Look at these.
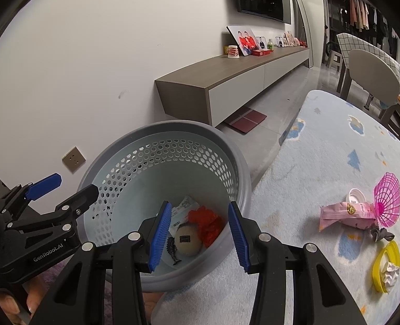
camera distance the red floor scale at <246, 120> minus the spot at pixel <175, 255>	0.632 metres
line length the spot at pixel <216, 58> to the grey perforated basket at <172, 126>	0.816 metres
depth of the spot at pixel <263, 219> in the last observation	0.162 metres
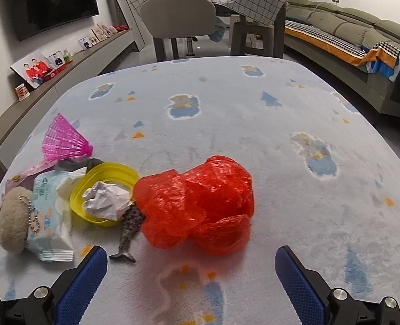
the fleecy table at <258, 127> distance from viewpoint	0.284 metres
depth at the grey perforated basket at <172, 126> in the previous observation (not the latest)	0.275 metres
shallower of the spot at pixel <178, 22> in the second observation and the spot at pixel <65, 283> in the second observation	the spot at pixel <65, 283> in the second observation
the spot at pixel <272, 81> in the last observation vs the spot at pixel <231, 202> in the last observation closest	the spot at pixel <231, 202> in the last observation
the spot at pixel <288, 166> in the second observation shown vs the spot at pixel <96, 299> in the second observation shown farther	the spot at pixel <288, 166> in the second observation shown
